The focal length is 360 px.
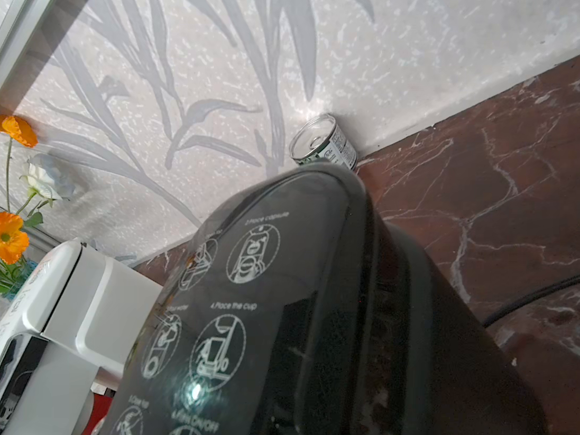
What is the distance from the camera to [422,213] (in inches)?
15.61

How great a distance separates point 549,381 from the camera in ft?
0.829

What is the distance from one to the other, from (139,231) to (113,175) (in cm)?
15.9

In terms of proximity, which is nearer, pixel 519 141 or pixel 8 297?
pixel 519 141

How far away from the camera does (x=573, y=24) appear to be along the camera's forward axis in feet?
1.359

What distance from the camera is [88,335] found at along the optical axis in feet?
0.992

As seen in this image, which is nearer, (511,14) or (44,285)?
(44,285)

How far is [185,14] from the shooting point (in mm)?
443

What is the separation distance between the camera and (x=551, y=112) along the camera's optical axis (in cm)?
37.3

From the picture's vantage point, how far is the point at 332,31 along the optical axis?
1.450 feet

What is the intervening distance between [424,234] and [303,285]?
0.301 meters

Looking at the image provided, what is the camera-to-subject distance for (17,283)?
2.123ft

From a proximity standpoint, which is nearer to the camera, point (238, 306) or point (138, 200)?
point (238, 306)

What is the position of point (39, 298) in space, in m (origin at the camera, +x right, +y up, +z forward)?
(-0.221, -0.066, 0.291)

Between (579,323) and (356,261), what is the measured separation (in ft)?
0.799

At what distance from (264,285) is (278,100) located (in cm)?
42.7

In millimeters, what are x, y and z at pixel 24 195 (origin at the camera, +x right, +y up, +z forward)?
(-521, 39, 661)
